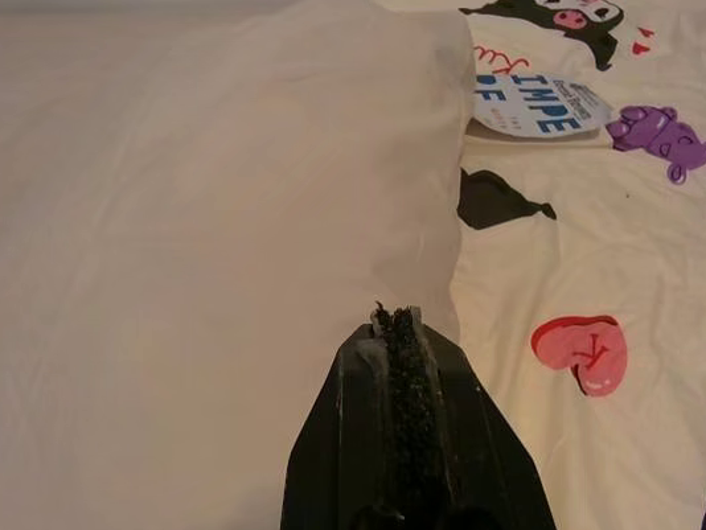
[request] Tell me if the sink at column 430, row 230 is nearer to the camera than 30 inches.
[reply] I can't see the sink here.
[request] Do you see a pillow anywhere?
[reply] yes
